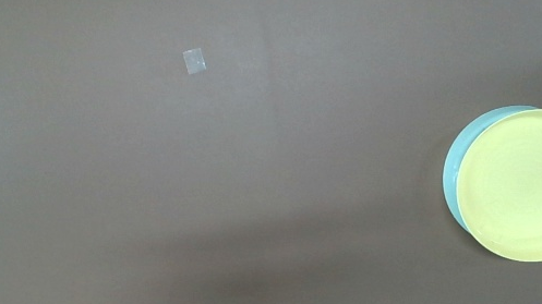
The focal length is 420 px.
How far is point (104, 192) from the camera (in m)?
0.568
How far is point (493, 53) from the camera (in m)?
0.520
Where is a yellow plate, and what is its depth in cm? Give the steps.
Position in the image: (518, 183)
Opposite edges: (518, 113), (518, 259)
Apparent size = 259 - 113 = 146 px
True size: about 18.3 cm
Distance = focal length * true size / apparent size = 420 * 18.3 / 146 = 52.6 cm
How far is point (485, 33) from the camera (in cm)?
51.8
